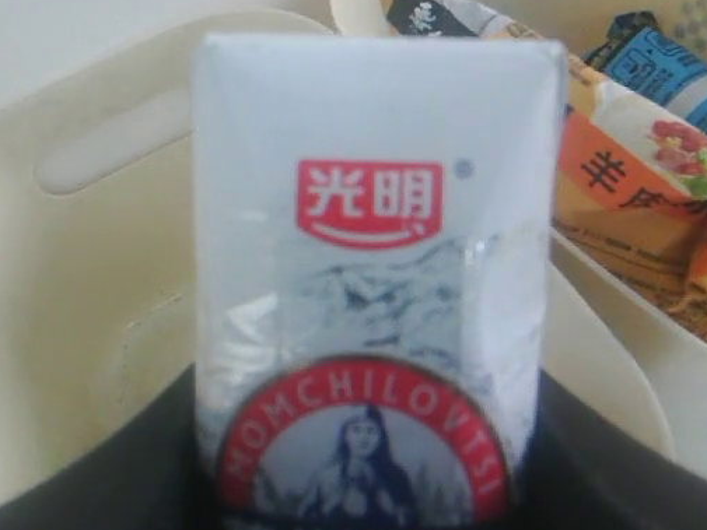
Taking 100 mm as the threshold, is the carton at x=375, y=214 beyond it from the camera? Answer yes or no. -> no
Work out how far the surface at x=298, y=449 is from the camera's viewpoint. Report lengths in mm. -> About 80 mm.
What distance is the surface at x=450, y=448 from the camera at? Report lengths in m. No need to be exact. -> Roughly 0.08 m.
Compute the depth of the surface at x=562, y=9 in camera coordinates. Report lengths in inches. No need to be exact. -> The camera is 13 in from the surface at x=562, y=9.
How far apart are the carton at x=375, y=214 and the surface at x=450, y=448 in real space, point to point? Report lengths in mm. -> Close to 28 mm.
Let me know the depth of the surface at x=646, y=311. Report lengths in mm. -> It's about 171 mm away.
